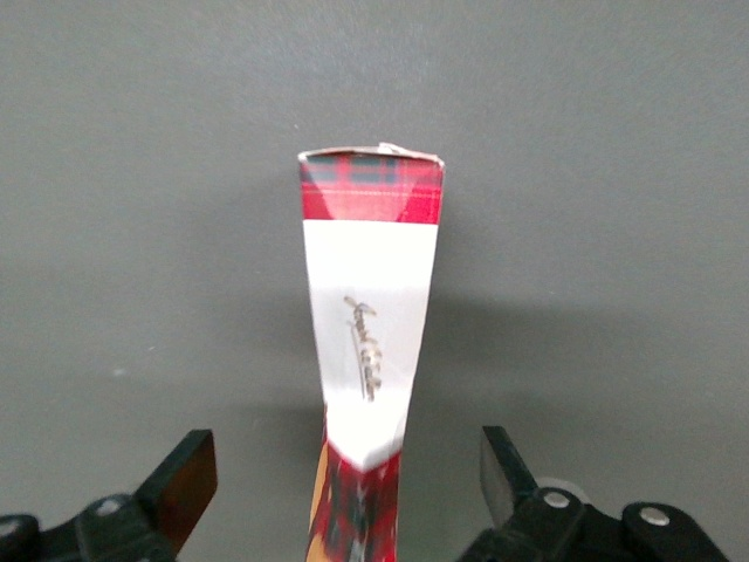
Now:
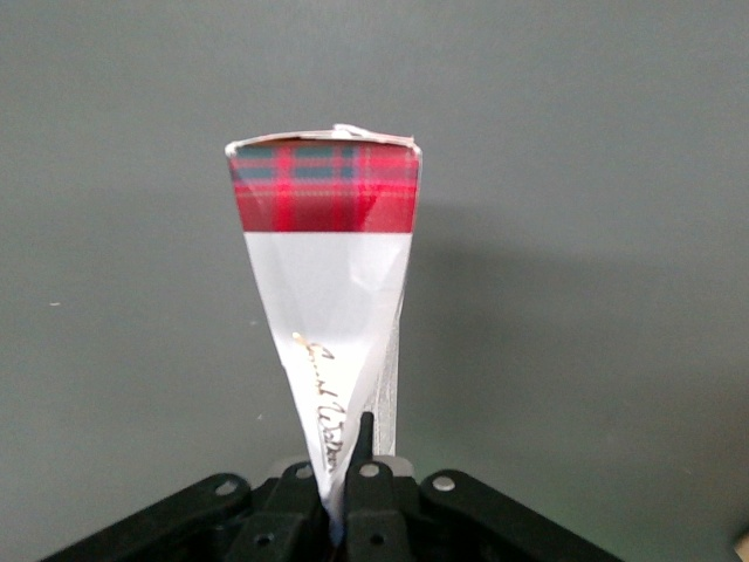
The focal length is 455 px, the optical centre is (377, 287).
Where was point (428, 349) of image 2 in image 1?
[428, 426]
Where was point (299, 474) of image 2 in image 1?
on the gripper
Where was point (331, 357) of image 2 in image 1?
moved
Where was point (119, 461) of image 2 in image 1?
out of view
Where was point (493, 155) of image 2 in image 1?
[551, 69]
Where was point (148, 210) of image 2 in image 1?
out of view
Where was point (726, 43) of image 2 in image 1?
out of view
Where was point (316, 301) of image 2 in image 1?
moved
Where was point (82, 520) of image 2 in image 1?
out of view
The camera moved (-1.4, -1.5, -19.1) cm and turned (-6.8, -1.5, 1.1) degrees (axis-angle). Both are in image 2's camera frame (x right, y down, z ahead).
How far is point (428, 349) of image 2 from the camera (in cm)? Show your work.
Same point in image 1: (428, 426)
Lens distortion: small
Corrected for the turn = (428, 426) rotated by (6.8, 1.5, -1.1) degrees = (441, 368)
Disparity in y = 368 - 349 = 19 px
Pixels from centre = 368 - 287 = 81 px
Depth = (focal length · move down - pixels from centre · move ahead) / disparity = (455 · (-1.5) - 81 · (-19.1)) / 19 = (-682.5 - (-1547.1)) / 19 = 864.6 / 19 = 45.5 cm
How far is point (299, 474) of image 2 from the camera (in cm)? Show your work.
Same point in image 1: it moves with the camera, so can't triangulate
Depth by eye ≈ 11.6 cm
